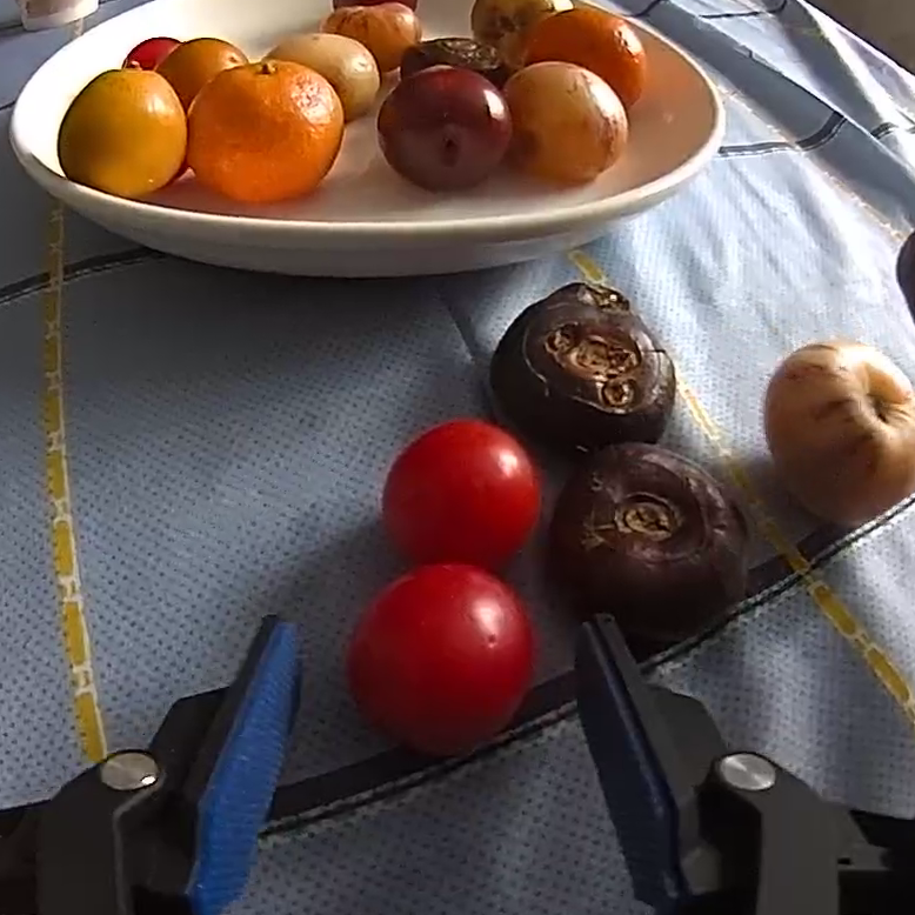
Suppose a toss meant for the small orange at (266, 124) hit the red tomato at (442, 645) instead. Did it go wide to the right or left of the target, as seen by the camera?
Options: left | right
right
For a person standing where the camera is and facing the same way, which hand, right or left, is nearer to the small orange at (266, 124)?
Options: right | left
left
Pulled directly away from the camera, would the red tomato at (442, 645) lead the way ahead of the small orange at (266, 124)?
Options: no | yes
no
